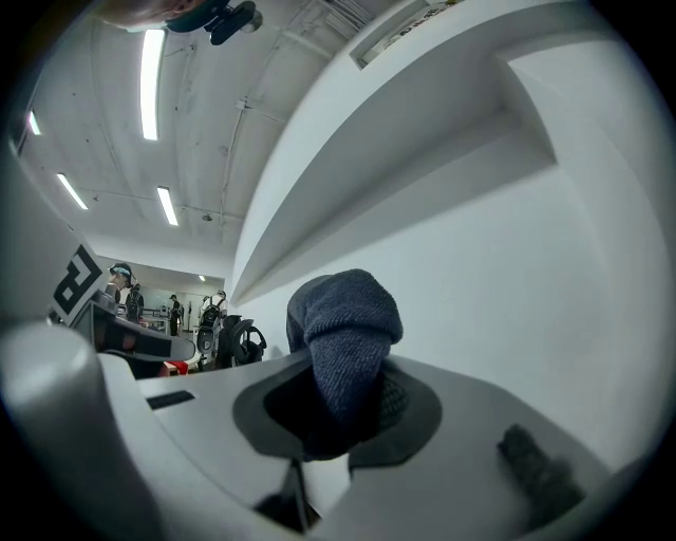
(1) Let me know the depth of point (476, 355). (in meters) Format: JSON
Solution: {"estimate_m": 0.161}
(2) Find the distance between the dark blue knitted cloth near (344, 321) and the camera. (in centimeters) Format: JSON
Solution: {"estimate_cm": 7.7}
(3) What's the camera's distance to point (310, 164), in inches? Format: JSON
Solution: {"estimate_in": 11.9}
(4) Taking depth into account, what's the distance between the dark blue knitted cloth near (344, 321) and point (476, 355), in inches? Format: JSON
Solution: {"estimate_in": 8.5}
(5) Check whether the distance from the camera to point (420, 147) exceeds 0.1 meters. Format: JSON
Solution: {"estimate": true}
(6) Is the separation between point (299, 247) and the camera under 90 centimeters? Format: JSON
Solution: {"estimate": true}
